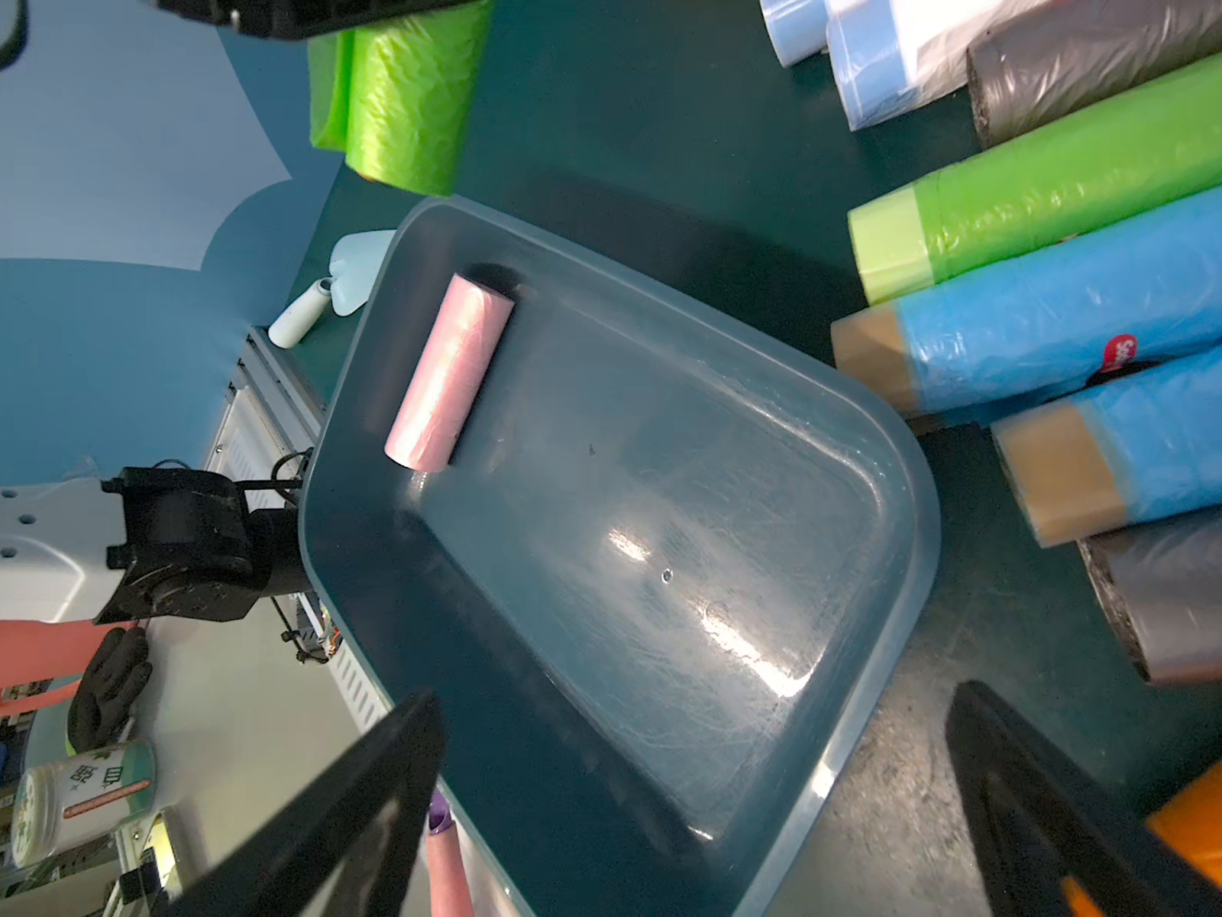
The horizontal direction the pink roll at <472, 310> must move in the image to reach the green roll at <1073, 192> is right.
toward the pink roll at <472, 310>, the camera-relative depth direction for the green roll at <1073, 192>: farther
